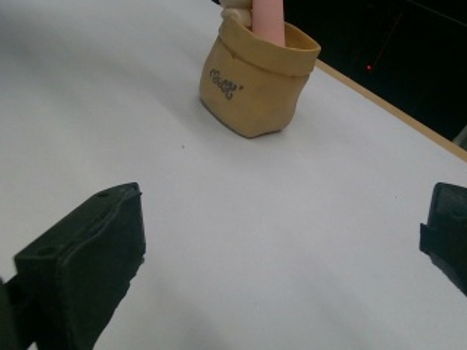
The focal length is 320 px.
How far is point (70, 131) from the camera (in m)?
0.200
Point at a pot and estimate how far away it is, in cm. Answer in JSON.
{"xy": [256, 80], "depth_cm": 22.7}
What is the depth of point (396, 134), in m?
0.354
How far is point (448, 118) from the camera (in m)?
1.481
